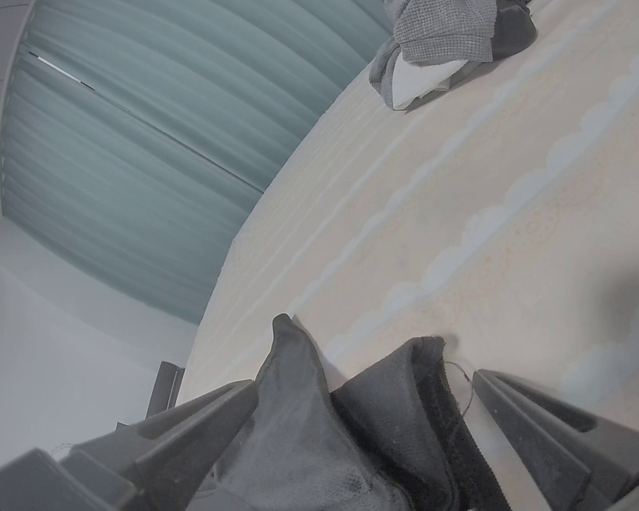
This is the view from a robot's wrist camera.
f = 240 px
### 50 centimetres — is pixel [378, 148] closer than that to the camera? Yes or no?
yes

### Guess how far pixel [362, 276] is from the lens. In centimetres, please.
15.9 centimetres

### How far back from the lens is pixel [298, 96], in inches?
46.2 inches

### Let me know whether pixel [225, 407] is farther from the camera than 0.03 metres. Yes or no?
yes

